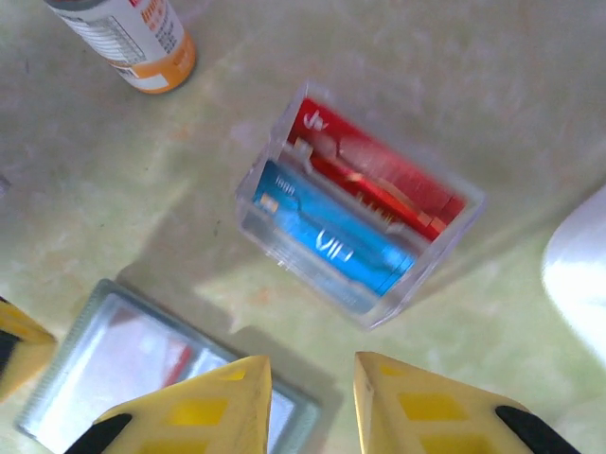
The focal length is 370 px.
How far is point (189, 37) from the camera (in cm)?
25.8
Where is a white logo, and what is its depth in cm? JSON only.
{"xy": [314, 122], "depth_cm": 18.1}
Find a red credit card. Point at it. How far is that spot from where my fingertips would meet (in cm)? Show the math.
Where the fingertips would meet: pixel (312, 371), depth ≈ 9.3 cm
Red credit card: pixel (388, 183), depth ≈ 17.7 cm
Forward = object depth − fingertip depth = 17.7 − 9.3 = 8.4 cm
Right of the fingertips ≈ 3.8 cm
Down from the fingertips ≈ -5.7 cm
Distance = √(forward² + right² + down²) = √(8.4² + 3.8² + (-5.7)²) = 10.8 cm
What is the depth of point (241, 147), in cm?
24.4
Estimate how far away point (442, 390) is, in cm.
7.0
